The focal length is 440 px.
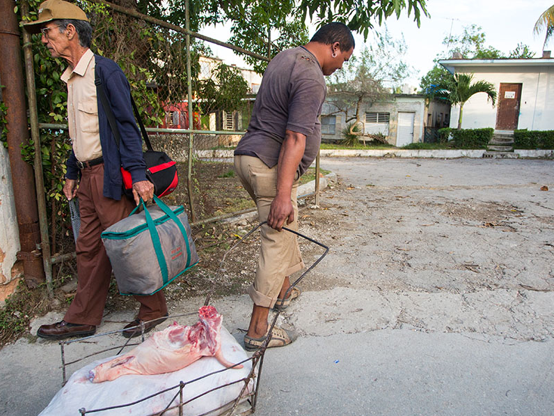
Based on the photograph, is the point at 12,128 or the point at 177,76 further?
the point at 177,76

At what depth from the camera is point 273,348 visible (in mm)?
2831

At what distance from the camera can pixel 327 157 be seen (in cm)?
2016

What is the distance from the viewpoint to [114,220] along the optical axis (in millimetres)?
2789

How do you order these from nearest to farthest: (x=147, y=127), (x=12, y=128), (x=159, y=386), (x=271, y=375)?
(x=159, y=386) → (x=271, y=375) → (x=12, y=128) → (x=147, y=127)

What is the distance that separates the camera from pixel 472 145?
71.4 ft

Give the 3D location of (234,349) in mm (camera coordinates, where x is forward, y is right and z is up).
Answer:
(2176, -213, -710)

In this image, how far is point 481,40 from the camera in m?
40.6

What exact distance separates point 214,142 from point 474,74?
22146 millimetres

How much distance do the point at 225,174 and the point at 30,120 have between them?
9.24 feet

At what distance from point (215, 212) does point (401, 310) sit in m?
2.75

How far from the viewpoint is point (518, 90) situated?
23.2 metres

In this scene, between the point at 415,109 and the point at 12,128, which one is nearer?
the point at 12,128

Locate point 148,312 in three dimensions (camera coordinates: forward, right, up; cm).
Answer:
(296, -88, -72)

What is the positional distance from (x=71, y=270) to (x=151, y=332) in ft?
3.31

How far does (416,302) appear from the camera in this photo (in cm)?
354

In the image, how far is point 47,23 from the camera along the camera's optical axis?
8.53ft

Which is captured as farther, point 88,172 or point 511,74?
point 511,74

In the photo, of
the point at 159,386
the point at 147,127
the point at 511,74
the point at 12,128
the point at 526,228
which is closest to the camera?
the point at 159,386

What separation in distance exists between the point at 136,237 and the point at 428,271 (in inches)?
112

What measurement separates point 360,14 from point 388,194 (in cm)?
418

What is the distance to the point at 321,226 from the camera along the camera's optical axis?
233 inches

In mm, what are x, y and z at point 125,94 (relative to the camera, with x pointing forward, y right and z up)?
(2695, -931, 694)
